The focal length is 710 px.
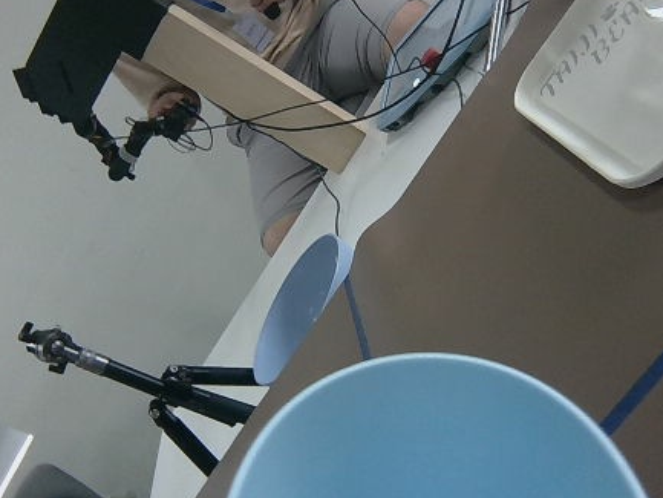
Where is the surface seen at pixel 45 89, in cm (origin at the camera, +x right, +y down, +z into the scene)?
(-46.8, -26.2, 119.9)

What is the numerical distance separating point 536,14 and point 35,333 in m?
0.634

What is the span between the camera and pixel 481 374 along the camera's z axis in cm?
17.4

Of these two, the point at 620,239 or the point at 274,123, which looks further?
the point at 274,123

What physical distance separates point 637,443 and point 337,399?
19.6 cm

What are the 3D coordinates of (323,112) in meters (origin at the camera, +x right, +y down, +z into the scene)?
(-0.013, -0.239, 1.246)

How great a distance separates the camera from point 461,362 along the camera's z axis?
6.87 inches

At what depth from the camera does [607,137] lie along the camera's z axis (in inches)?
17.16

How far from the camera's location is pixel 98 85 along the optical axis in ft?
3.958

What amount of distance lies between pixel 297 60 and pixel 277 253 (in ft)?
1.505

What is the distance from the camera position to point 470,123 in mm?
631

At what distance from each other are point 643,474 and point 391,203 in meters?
0.730

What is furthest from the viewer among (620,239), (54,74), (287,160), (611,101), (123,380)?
(287,160)

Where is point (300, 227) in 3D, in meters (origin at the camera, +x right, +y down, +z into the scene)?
(-0.058, -0.041, 1.373)

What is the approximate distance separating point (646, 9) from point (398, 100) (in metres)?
0.614

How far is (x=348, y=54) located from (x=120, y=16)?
49.1cm

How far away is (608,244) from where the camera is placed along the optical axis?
39.1 cm

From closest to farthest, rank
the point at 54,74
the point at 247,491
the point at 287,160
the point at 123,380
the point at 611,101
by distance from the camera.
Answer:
the point at 247,491
the point at 611,101
the point at 123,380
the point at 54,74
the point at 287,160

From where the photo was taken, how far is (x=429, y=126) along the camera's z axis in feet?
3.348

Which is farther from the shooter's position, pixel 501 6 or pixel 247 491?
pixel 501 6

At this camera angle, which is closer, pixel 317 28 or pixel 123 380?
pixel 123 380

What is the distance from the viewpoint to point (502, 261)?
1.577ft

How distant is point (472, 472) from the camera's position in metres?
0.182
